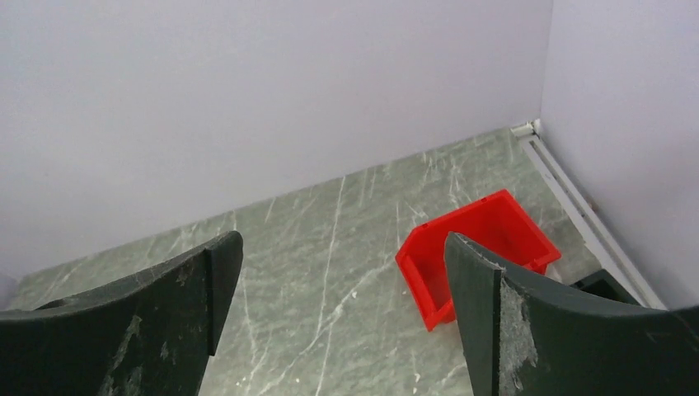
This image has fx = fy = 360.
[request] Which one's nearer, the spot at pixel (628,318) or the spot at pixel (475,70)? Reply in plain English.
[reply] The spot at pixel (628,318), it seems.
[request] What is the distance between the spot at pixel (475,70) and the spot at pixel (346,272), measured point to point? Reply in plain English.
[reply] It's about 390mm.
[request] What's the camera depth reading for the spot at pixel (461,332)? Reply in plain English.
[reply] The depth is 127mm.
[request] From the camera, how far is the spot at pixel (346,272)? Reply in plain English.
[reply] I'd say 576mm.
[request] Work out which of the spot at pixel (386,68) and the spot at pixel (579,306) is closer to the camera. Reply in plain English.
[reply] Going with the spot at pixel (579,306).
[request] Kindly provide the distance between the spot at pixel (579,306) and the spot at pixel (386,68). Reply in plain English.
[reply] Estimated: 544mm.
